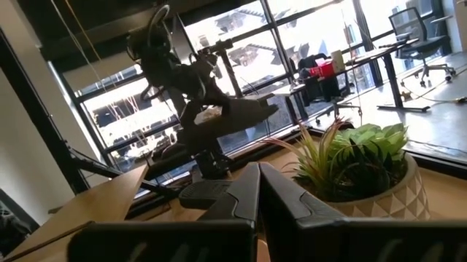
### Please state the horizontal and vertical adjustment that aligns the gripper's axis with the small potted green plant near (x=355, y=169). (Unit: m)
Go 0.101 metres to the right and 0.057 metres down.

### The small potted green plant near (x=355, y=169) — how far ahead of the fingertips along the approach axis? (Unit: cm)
About 10.0 centimetres along the axis.

